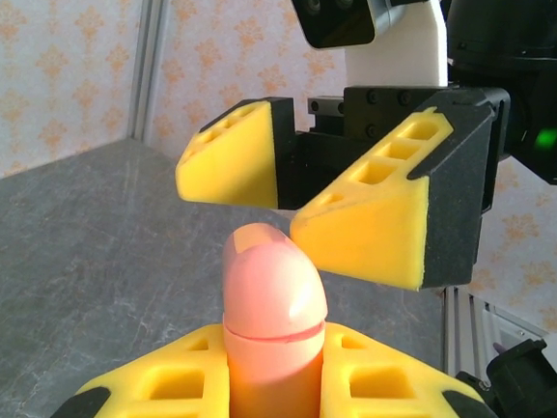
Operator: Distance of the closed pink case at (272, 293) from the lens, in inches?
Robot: Estimated at 2.8 inches.
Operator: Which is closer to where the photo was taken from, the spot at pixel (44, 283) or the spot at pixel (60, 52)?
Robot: The spot at pixel (44, 283) is closer.
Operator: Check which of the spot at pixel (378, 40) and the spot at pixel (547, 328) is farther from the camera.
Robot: The spot at pixel (547, 328) is deeper.
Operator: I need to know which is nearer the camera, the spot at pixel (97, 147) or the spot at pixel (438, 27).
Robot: The spot at pixel (438, 27) is closest.
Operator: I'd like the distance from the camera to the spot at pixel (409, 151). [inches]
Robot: Its depth is about 4.5 inches.
